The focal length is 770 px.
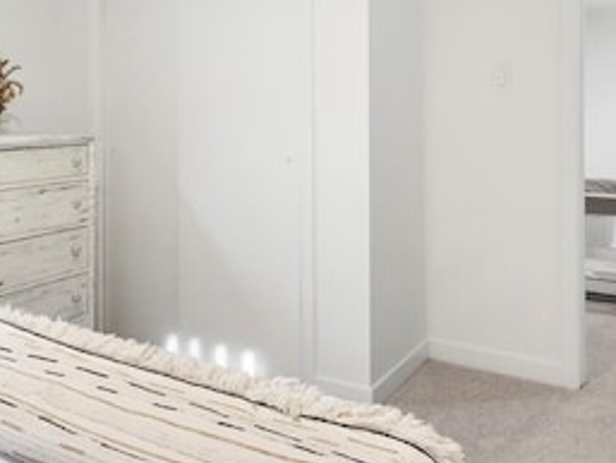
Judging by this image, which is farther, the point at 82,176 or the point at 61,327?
the point at 82,176

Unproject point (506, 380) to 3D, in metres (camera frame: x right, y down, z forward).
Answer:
(0.87, 0.68, 3.90)

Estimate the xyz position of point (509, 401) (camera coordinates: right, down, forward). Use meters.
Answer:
(0.82, 0.72, 3.62)

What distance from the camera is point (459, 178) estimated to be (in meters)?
4.00

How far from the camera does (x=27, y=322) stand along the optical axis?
6.08ft

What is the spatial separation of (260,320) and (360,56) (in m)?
1.27

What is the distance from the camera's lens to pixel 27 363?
1599mm

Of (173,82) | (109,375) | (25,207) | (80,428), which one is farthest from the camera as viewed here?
(173,82)

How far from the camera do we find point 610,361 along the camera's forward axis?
14.1ft

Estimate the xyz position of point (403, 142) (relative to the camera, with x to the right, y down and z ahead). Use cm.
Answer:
(42, -42, 377)

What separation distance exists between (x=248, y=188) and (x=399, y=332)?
3.13 ft

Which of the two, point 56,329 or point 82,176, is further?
point 82,176

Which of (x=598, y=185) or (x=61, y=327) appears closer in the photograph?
(x=61, y=327)

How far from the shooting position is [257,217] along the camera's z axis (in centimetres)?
358

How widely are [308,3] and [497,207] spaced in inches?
53.7

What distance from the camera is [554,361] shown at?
3.88 metres

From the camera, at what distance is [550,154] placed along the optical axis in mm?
3805

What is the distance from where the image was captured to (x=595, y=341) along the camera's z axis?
15.3ft

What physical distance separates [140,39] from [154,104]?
0.34 meters

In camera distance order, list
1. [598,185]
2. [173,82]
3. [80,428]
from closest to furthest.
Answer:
[80,428]
[173,82]
[598,185]

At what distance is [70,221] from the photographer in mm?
3212

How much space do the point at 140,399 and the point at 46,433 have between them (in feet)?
0.71

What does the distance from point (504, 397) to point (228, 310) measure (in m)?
1.25
